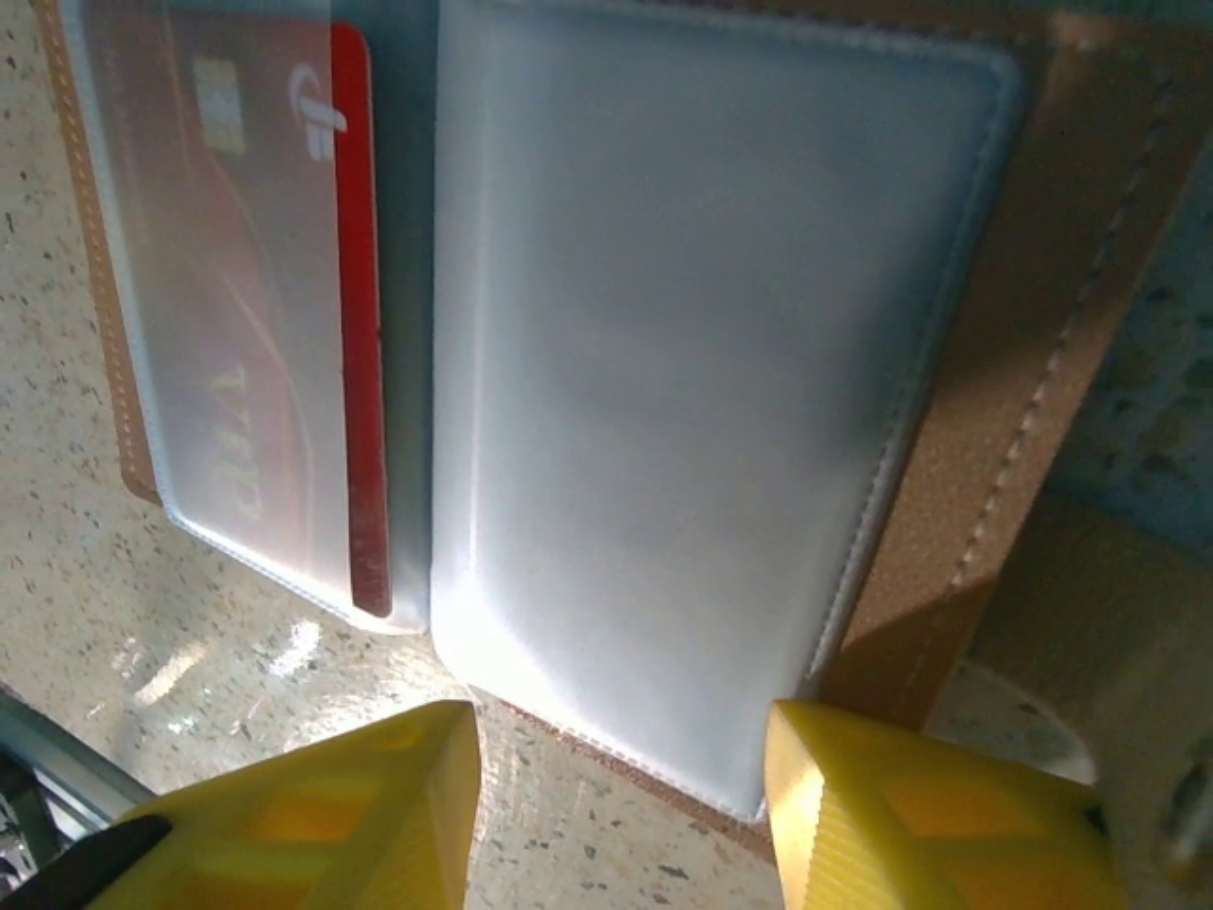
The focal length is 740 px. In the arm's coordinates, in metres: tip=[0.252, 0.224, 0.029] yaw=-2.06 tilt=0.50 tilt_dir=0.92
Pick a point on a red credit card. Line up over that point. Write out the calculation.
Red credit card: at (234, 118)
Spot straight below the gripper: (651, 696)
Error right in the picture ≈ -0.060 m
Error up in the picture ≈ 0.074 m
Picture right, in the arm's axes = (cos(yaw), sin(yaw)) = (cos(-2.06), sin(-2.06)) = (-0.470, -0.883)
Picture up, in the arm's axes = (-sin(yaw), cos(yaw)) = (0.883, -0.470)
Move = error right × picture right + error up × picture up = -0.060 × (-0.470, -0.883) + 0.074 × (0.883, -0.470) = (0.094, 0.018) m
Goal = tip + move = (0.252, 0.224) + (0.094, 0.018) = (0.346, 0.242) m
Distance to move = √(0.094² + 0.018²) = 0.096 m
Lined up to begin with (within 0.02 m)? 0.096 ≥ 0.02, so no
